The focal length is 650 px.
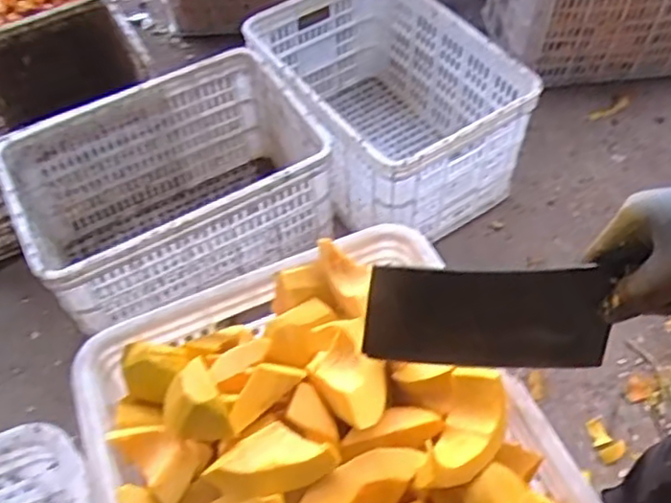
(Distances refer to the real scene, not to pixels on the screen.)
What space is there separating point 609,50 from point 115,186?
1142mm

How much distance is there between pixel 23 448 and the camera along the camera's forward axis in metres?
0.52

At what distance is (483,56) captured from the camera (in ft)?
4.10

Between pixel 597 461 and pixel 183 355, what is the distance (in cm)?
74.0

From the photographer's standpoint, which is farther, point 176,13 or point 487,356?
point 176,13

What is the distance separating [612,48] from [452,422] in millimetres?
1238

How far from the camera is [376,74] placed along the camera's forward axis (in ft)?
5.24

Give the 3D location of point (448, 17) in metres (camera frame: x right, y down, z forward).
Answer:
(0.223, -0.463, 1.299)

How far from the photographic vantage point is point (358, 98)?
1.58 meters

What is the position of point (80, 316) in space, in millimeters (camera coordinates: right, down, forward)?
(-436, 112, 1098)

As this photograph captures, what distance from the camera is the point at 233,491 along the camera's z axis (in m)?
0.50

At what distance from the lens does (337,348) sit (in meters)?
0.56

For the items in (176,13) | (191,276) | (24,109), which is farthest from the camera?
(176,13)

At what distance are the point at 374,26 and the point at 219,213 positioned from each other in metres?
0.74

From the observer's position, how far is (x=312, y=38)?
1473 mm

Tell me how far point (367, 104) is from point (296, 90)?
372 mm

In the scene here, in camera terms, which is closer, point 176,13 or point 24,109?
point 24,109

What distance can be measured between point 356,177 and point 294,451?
0.74m

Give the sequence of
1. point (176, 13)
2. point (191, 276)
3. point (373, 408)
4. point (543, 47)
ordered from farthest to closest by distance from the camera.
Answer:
point (176, 13) > point (543, 47) > point (191, 276) > point (373, 408)

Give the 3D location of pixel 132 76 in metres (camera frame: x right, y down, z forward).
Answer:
(-0.503, -0.435, 1.618)

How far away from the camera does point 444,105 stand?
55.80 inches

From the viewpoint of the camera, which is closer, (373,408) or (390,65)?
(373,408)

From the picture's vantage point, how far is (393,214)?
115.4cm
